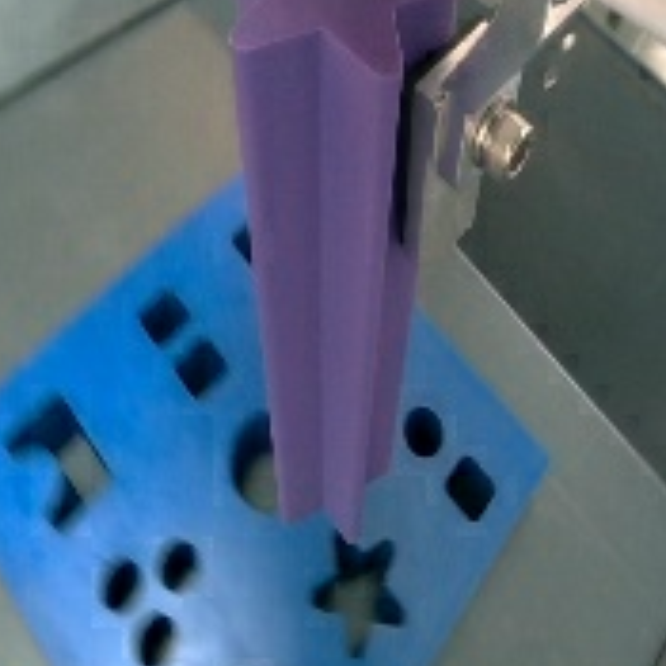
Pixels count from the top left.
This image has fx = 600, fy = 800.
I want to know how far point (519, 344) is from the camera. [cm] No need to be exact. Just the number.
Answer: 41
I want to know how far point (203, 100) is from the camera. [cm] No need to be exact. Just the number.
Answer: 47
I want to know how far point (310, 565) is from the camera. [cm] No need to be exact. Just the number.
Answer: 29
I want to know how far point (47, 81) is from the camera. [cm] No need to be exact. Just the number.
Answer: 46
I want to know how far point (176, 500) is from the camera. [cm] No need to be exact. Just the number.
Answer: 30
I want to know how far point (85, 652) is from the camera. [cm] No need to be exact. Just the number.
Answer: 27
